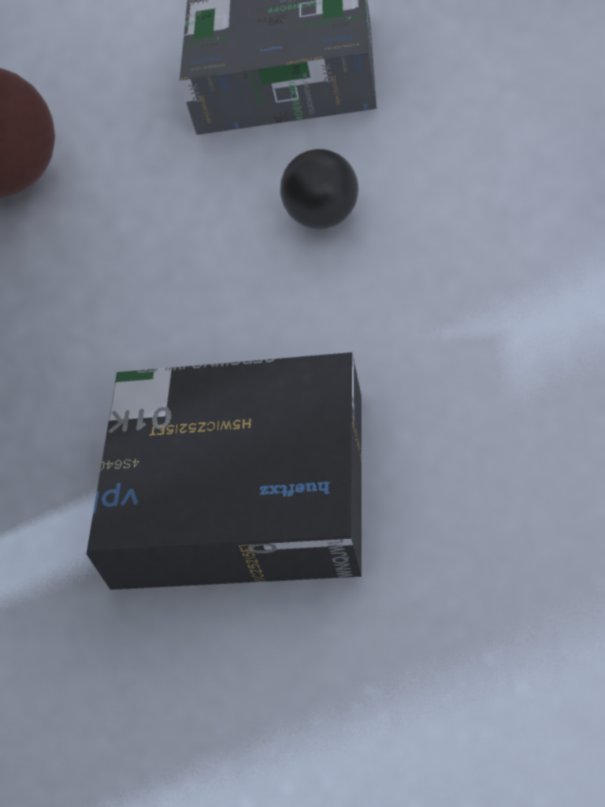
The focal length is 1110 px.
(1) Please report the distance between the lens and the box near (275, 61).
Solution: I'd say 47.4cm.
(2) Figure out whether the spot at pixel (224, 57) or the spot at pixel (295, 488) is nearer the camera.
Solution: The nearer one is the spot at pixel (295, 488).
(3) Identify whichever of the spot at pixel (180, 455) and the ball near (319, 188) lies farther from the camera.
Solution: the ball near (319, 188)
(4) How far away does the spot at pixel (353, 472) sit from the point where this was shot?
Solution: About 35.5cm from the camera.
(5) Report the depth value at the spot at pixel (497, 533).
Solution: That's 35.7cm.
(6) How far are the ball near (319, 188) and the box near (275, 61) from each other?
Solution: roughly 8.0cm
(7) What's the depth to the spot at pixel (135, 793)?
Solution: About 32.7cm from the camera.
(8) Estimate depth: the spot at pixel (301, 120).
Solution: Its depth is about 49.7cm.
